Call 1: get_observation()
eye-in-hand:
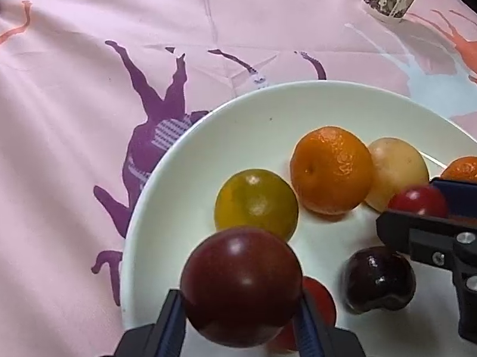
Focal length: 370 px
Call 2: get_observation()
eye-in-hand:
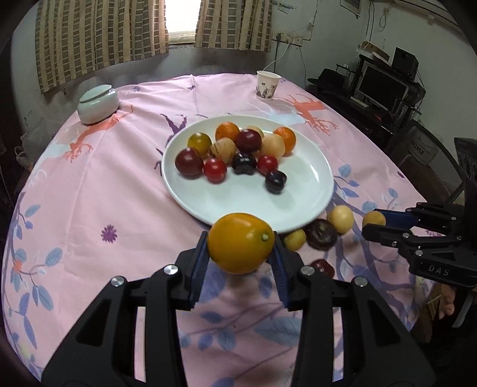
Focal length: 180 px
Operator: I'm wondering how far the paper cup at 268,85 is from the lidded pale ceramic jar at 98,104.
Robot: 0.479 meters.
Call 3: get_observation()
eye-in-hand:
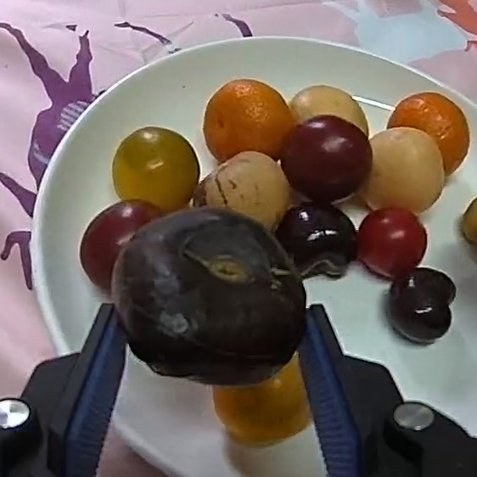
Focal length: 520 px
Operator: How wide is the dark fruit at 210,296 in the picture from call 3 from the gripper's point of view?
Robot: 0.041 meters.
